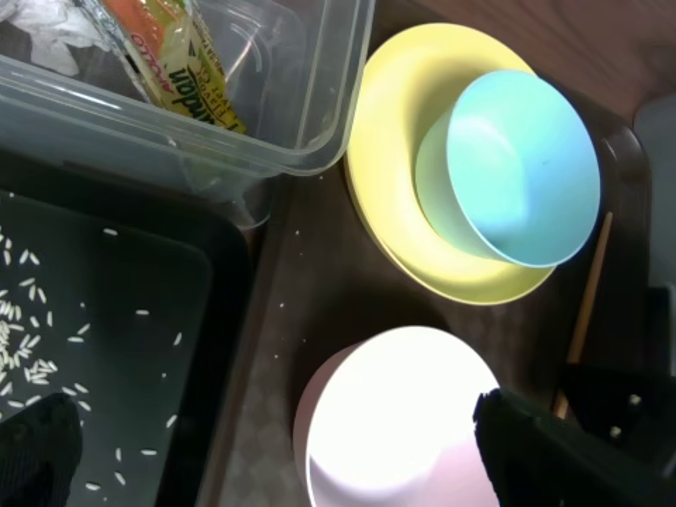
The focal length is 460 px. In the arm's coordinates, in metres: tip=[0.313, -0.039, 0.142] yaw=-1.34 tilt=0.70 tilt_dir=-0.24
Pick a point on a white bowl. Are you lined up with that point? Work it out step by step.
White bowl: pixel (386, 449)
Going straight down, the gripper lands at: (167, 362)
Offset right in the image: about 0.127 m
Offset up in the image: about -0.051 m
Image right, in the arm's axes = (cos(yaw), sin(yaw)) = (cos(-1.34), sin(-1.34)) = (0.229, -0.973)
Image up, in the arm's axes = (-sin(yaw), cos(yaw)) = (0.973, 0.229)
Move = offset right * image right + offset up * image up = 0.127 * (0.229, -0.973) + (-0.051) * (0.973, 0.229) = (-0.021, -0.135) m
Goal = tip + move = (0.313, -0.039) + (-0.021, -0.135) = (0.292, -0.174) m
Length of the move = sqrt((-0.021)^2 + (-0.135)^2) = 0.137 m
Lined up (within 0.02 m)? 0.137 >= 0.02, so no
